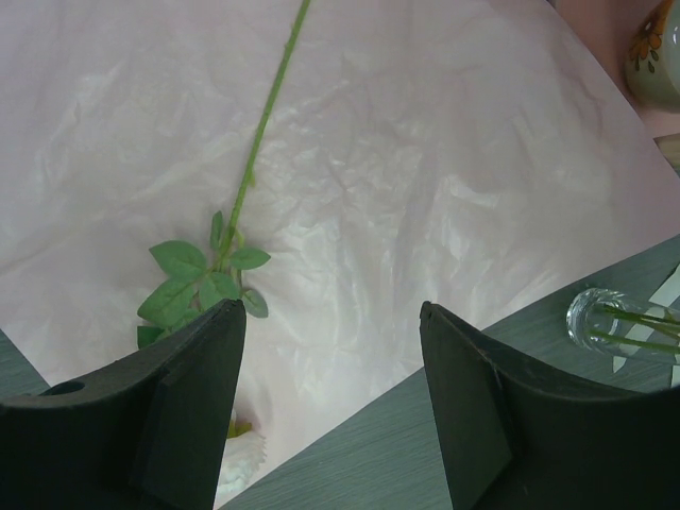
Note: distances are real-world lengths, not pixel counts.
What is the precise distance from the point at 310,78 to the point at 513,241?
23.9 cm

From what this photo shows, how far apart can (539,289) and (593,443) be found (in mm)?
378

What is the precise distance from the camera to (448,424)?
112mm

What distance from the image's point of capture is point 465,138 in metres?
0.386

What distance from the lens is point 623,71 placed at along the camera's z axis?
39.8cm

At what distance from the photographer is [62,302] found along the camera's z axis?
33.3 cm

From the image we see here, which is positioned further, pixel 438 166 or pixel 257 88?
pixel 438 166

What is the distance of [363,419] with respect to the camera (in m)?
0.402

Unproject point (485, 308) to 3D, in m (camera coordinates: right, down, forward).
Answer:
(0.140, 0.050, 0.405)

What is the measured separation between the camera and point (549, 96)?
37.7 centimetres

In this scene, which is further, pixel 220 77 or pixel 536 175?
pixel 536 175

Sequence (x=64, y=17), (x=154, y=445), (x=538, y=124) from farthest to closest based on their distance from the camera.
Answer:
(x=538, y=124) > (x=64, y=17) > (x=154, y=445)

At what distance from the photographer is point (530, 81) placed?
1.242 feet

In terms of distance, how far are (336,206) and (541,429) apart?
325 mm

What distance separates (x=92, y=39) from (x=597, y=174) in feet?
1.429

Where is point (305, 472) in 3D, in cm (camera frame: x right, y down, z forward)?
(-3.4, 20.4, 39.3)

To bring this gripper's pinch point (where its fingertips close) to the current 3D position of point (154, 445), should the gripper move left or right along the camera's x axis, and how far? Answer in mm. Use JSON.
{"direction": "left", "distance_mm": 31}

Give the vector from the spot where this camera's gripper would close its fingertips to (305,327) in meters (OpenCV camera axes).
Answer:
(-0.029, 0.046, 0.231)

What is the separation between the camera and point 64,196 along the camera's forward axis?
326 millimetres

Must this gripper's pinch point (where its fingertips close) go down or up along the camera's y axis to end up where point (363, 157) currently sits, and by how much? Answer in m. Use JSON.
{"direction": "up", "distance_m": 0.108}

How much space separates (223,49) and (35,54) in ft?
0.453

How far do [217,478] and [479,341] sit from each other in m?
0.082

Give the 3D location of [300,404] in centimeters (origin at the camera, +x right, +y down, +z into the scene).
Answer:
(-3.8, 13.6, 38.5)

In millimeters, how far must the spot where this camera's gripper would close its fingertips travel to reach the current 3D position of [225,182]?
240

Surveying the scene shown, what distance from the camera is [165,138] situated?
1.114ft

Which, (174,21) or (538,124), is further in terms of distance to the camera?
(538,124)

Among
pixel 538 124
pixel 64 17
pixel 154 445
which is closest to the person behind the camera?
pixel 154 445
